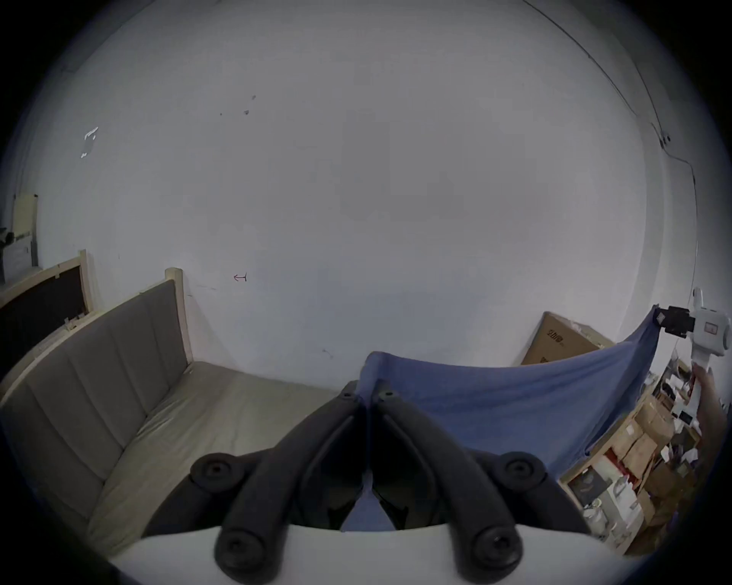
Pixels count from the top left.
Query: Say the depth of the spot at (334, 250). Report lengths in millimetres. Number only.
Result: 641
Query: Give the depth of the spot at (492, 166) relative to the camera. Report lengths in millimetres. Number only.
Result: 574
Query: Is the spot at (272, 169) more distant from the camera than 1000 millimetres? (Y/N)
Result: N
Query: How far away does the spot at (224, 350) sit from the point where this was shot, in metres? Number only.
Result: 0.725
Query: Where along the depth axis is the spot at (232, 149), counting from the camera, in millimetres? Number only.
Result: 502
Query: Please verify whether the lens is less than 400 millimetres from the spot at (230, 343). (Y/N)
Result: N
